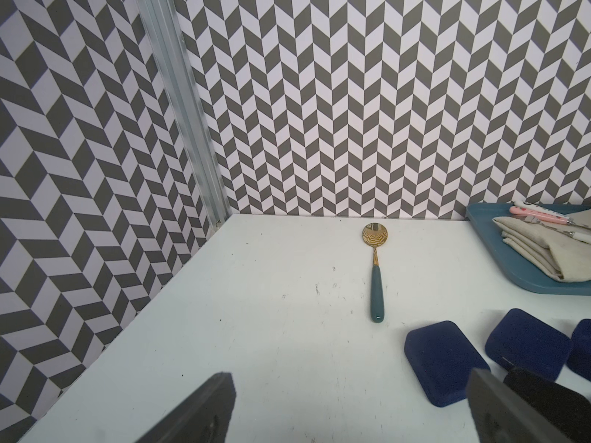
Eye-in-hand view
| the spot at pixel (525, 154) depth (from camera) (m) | 0.37 |
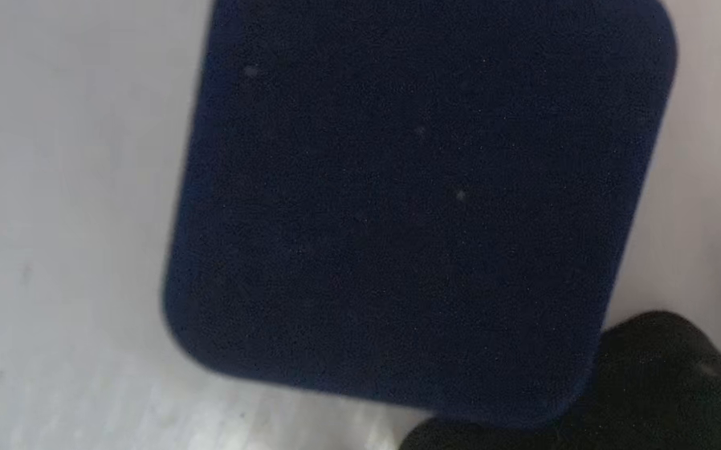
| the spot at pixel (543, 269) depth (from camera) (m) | 0.07 |
